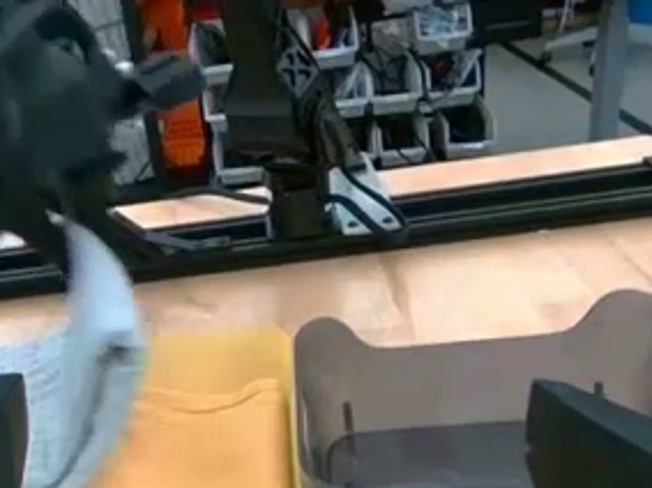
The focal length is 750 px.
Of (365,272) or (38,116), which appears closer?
(38,116)

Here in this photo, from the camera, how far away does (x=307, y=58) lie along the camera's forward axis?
60.3cm

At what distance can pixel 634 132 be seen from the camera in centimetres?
315.8

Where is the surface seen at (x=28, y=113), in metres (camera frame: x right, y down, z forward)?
(-0.112, -0.050, 0.270)

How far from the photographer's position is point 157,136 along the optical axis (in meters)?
2.70

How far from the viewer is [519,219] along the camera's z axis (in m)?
0.68

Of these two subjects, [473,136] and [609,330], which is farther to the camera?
[473,136]

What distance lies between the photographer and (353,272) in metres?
0.64

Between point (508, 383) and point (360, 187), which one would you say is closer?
point (508, 383)

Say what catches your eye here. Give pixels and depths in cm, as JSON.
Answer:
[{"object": "grey tray", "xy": [482, 463], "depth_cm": 42.7}]

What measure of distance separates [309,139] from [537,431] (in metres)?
0.52

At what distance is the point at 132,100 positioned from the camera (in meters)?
0.34

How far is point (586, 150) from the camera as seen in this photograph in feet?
2.68

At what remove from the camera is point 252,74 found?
0.58 m

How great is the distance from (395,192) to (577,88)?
313.9 cm

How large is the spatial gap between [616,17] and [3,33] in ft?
8.25

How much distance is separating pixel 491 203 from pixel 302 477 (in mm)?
428

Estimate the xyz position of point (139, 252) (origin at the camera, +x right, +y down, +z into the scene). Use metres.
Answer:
(-0.166, 0.007, 0.644)
